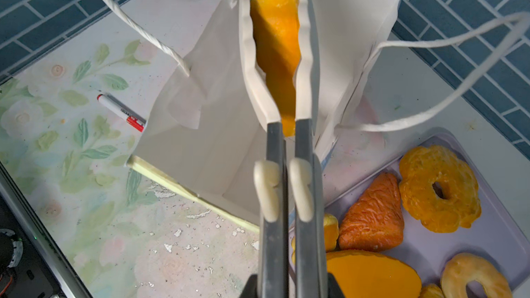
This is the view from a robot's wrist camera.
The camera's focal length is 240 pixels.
Reading the photo as a north-up map, which of the brownish-red croissant or the oval loaf would you reach first when walking in from its northern edge? Answer: the brownish-red croissant
Poking the oval loaf so it moves toward the image's vertical centre line: left or right side? Answer: right
As the wrist camera sees it, which direction, right or left, brings the gripper toward contact with the oval loaf? Answer: right
Tearing strips off a print of this image starting at its top, which of the oval loaf or the brownish-red croissant is torn away first? Answer: the brownish-red croissant
With the gripper at the image centre, which of its sides is more likely to bump the brownish-red croissant, left or right? Answer: right
